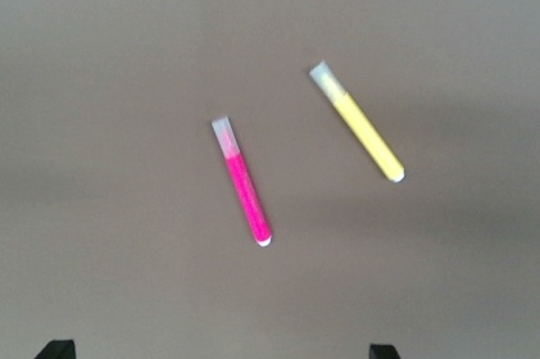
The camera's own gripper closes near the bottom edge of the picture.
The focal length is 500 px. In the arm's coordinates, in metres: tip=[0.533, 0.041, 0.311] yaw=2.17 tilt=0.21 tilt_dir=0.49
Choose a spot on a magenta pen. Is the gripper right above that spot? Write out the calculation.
Magenta pen: pixel (244, 181)
Going straight down, the gripper lands at: (251, 133)
Gap right in the image ≈ -0.009 m
Gap up in the image ≈ -0.046 m
Image right, in the arm's axes = (cos(yaw), sin(yaw)) = (cos(2.17), sin(2.17)) = (-0.564, 0.826)
Image up, in the arm's axes = (-sin(yaw), cos(yaw)) = (-0.826, -0.564)
Move = gap right · image right + gap up · image up = -0.009 · (-0.564, 0.826) + (-0.046) · (-0.826, -0.564) = (0.043, 0.019) m
Target = tip + move = (0.533, 0.041) + (0.043, 0.019) = (0.576, 0.060) m
Length of the move = √(0.043² + 0.019²) = 0.047 m
Lined up (within 0.02 m)? 0.047 ≥ 0.02, so no
